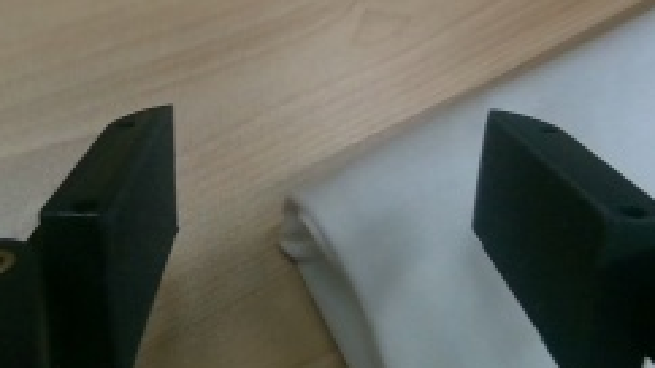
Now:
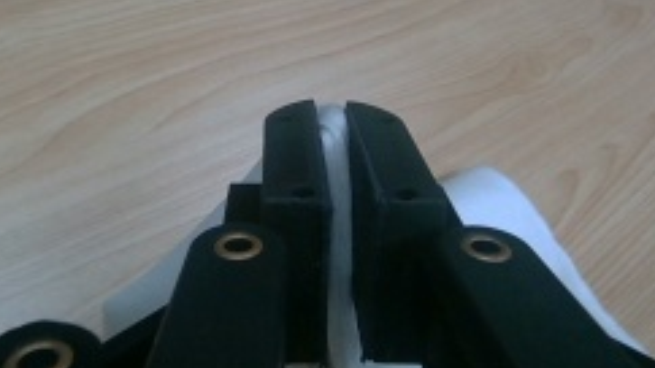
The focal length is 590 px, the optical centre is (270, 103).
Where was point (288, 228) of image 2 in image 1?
on the gripper
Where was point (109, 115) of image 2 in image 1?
out of view
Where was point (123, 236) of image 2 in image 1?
out of view
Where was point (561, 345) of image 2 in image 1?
on the gripper
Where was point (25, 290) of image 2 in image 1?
out of view
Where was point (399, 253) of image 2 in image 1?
on the gripper
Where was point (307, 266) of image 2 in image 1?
on the gripper
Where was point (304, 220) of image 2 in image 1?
on the gripper
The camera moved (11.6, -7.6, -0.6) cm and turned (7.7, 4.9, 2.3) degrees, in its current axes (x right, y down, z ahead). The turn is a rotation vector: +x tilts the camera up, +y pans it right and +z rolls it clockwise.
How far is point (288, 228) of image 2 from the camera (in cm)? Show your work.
Same point in image 1: it moves with the camera, so can't triangulate
Depth ~ 7.8 cm
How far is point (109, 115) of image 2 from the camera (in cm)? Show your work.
Same point in image 1: out of view, so can't triangulate
Depth ~ 24.7 cm
